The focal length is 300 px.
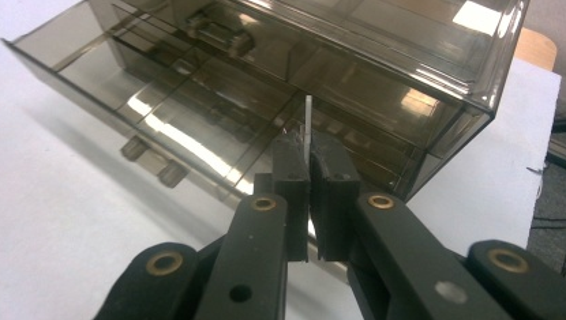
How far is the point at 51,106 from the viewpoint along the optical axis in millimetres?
218

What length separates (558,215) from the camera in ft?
3.119

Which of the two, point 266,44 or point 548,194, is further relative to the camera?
point 548,194

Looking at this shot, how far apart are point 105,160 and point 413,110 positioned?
0.190 metres

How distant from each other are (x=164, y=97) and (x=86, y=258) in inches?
4.88

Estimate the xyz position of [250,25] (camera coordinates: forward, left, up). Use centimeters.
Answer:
(13.2, 1.5, 6.0)

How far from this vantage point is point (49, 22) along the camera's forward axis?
175 mm

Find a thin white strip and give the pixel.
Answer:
(307,125)

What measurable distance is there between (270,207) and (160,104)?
0.613 ft

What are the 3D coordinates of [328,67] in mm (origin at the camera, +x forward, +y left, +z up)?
(126, -19, 39)

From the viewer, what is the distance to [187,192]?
0.190 meters

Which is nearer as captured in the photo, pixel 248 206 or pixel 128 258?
pixel 248 206

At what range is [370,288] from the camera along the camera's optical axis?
0.231 feet

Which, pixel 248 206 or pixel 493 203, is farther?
pixel 493 203

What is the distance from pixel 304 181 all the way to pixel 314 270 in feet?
0.356

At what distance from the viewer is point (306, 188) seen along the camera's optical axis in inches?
3.15

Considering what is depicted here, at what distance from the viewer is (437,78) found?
0.342 feet

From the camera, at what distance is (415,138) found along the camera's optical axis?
127 millimetres
